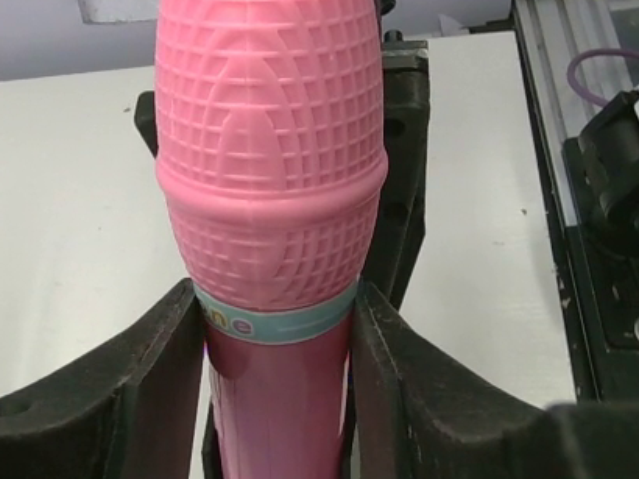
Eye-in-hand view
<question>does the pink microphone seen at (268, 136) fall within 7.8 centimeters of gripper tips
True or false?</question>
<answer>true</answer>
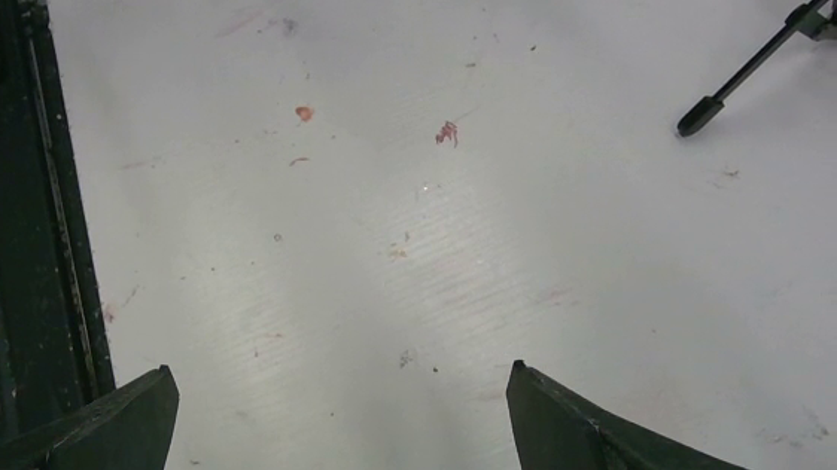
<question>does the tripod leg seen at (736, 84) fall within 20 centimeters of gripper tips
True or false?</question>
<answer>false</answer>
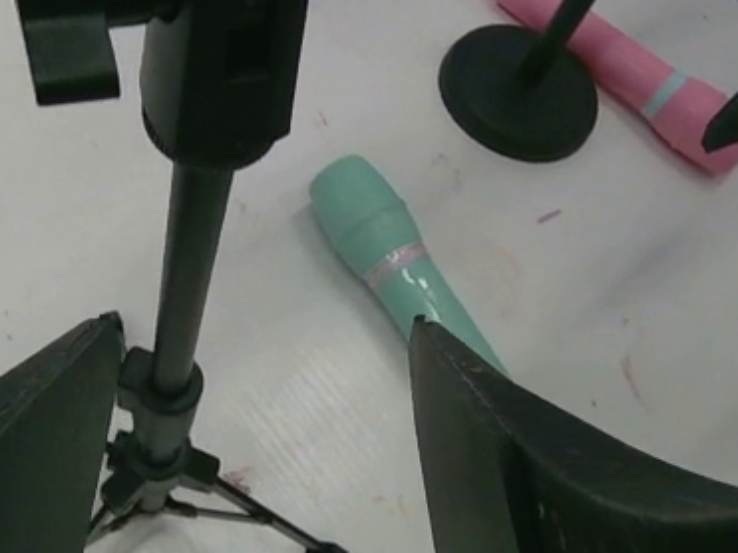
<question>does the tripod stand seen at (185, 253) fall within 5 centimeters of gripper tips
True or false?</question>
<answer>true</answer>
